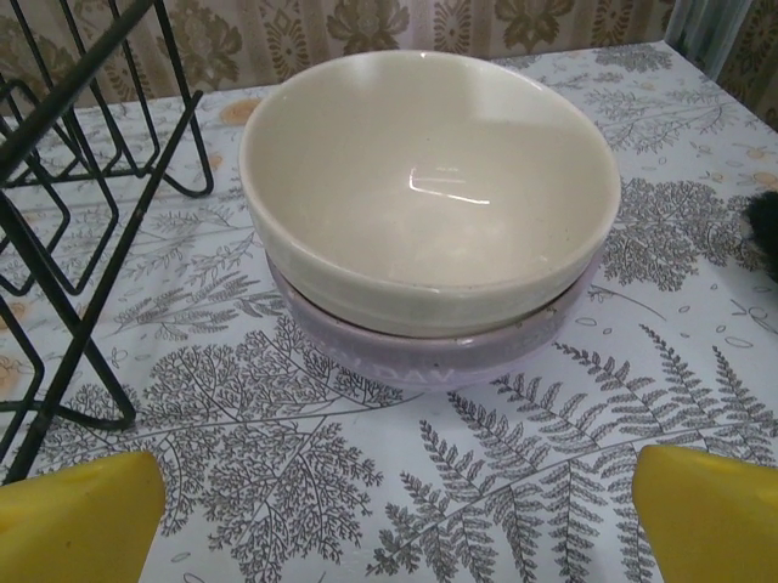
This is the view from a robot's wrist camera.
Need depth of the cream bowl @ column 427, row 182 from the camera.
0.191 m
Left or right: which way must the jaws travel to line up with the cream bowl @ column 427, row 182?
right
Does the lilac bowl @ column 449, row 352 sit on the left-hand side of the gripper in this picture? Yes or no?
no
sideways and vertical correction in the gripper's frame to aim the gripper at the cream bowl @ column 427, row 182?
right: 0.014 m / up: 0.030 m
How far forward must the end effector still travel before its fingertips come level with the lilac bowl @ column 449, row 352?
0.040 m
